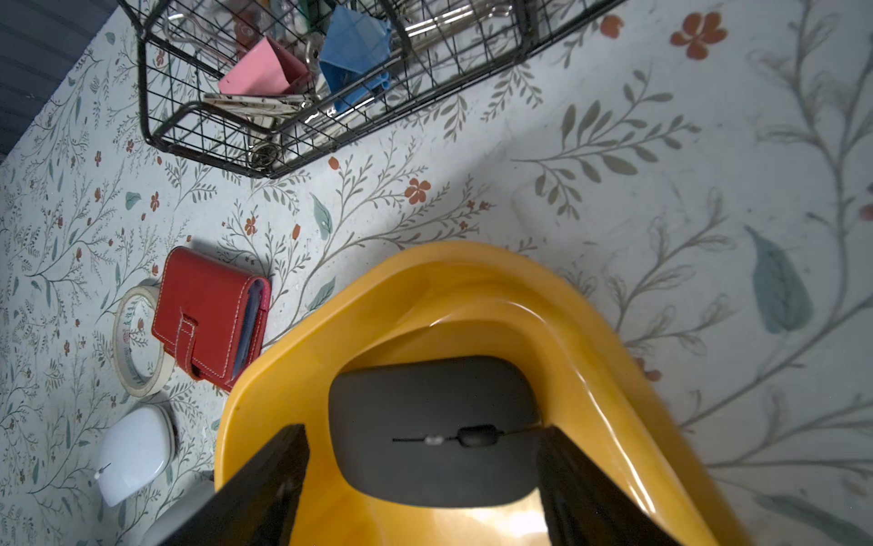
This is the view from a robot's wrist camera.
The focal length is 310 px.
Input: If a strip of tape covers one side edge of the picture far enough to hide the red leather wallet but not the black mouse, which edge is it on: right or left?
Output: Left.
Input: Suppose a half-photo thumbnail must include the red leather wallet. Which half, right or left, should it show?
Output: Left.
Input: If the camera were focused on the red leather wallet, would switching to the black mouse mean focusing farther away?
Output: No.
